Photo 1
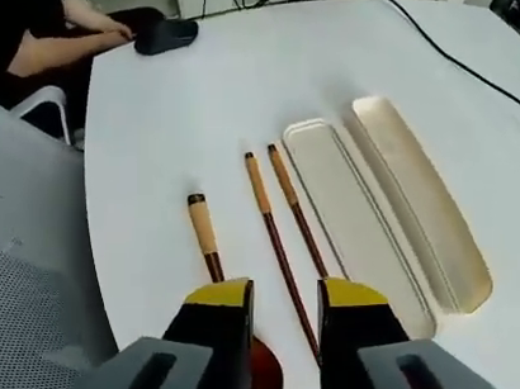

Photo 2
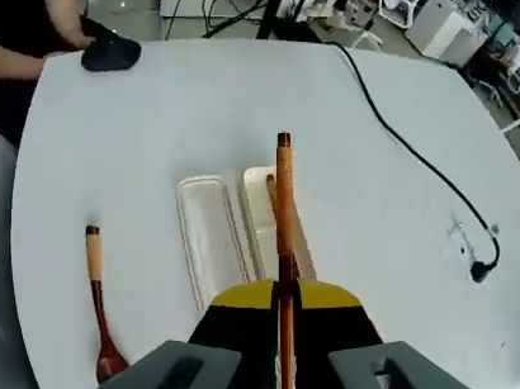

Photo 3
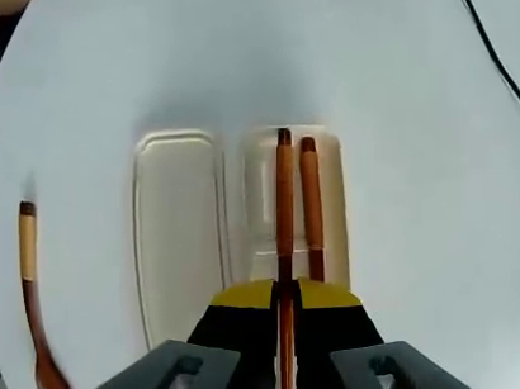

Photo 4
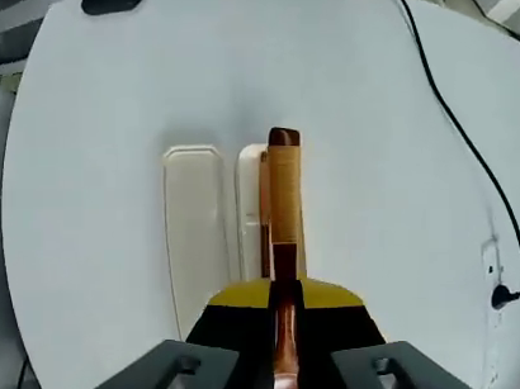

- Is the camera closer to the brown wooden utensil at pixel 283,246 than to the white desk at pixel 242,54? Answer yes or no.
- Yes
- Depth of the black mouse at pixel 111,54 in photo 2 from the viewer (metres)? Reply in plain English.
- It's roughly 0.316m from the lens.
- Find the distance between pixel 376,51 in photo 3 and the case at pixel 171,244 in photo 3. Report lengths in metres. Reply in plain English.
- They're about 0.203m apart.
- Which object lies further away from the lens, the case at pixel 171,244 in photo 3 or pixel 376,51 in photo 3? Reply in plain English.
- I think pixel 376,51 in photo 3.
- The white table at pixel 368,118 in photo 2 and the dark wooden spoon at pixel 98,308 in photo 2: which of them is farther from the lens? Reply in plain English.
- Looks like the white table.
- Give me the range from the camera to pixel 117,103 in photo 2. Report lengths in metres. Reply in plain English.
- Roughly 0.314m from the viewpoint.
